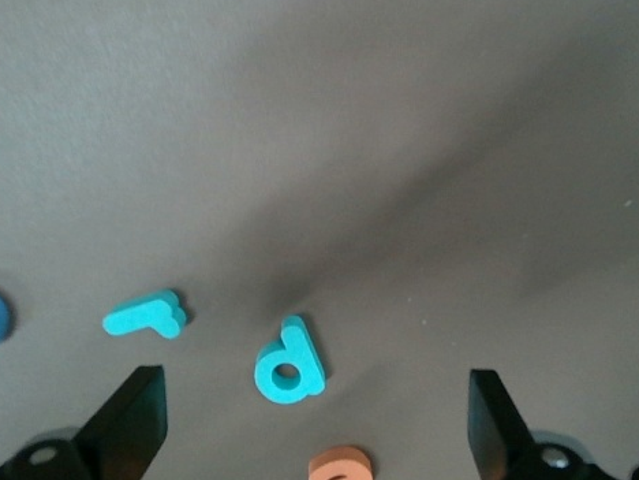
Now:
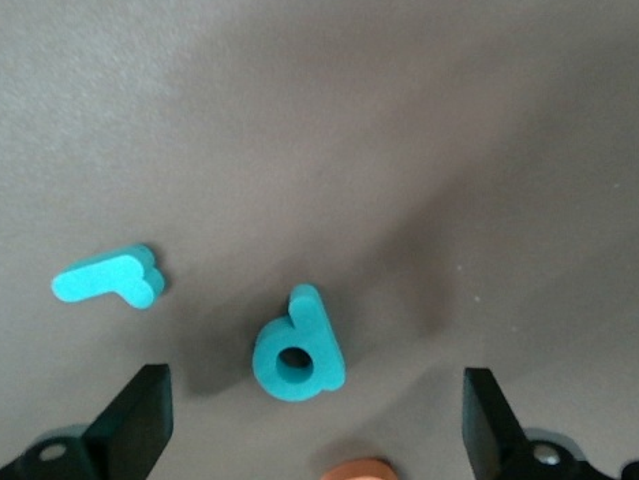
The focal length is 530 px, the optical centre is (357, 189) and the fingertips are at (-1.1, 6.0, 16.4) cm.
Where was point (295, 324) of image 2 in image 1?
[286, 346]
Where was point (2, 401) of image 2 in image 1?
[61, 411]
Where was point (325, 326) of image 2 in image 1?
[308, 345]
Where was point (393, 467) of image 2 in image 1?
[366, 451]
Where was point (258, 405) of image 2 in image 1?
[259, 409]
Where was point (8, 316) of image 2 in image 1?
[68, 347]
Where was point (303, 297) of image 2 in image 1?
[292, 325]
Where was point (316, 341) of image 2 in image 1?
[301, 357]
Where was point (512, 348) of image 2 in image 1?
[452, 358]
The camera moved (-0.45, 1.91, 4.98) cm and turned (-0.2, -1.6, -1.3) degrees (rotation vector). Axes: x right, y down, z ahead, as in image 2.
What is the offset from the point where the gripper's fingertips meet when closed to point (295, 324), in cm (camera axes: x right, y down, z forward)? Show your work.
In image 1: (286, 346)
Lens distortion: small
With the camera's turn undone = (286, 346) rotated by (0.2, 1.6, 1.3) degrees = (298, 342)
Disparity in y = 342 - 324 = 18 px
Pixels from centre = 342 - 189 = 153 px
Depth = (focal length × move down - pixels from centre × move ahead) / disparity = (530 × 1.91 - 153 × 4.98) / 18 = (1012.3 - 761.94) / 18 = 250.36 / 18 = 13.9 cm
Right of the camera = (x - centre x) × depth / focal length = (295 - 357) × 13.9 / 530 = -1.6 cm
Down from the camera = (y - centre y) × depth / focal length = (324 - 189) × 13.9 / 530 = 3.5 cm
From the fingertips = (right, down, depth) - fingertips = (-1.6, 3.5, 13.9) - (-1.1, 6.0, 16.4) = (-0.5, -2.5, -2.5) cm
Is that point where the fingertips would close? no
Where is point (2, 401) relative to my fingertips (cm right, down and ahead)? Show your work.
In image 1: (61, 411)
Lens distortion: small
With the camera's turn undone = (61, 411) rotated by (0.2, 1.6, 1.3) degrees = (76, 399)
Disparity in x = 76 - 2 = 74 px
Pixels from centre = 76 - 357 = -281 px
Depth = (focal length × move right - pixels from centre × move ahead) / disparity = (530 × (-0.45) - (-281) × 4.98) / 74 = (-238.5 - (-1399.38)) / 74 = 1160.88 / 74 = 15.7 cm
Right of the camera ≈ -10.7 cm
Down from the camera ≈ 6.4 cm
From the fingertips = (right, down, depth) - fingertips = (-10.7, 6.4, 15.7) - (-1.1, 6.0, 16.4) = (-9.6, 0.4, -0.7) cm
Is that point where the fingertips would close? no
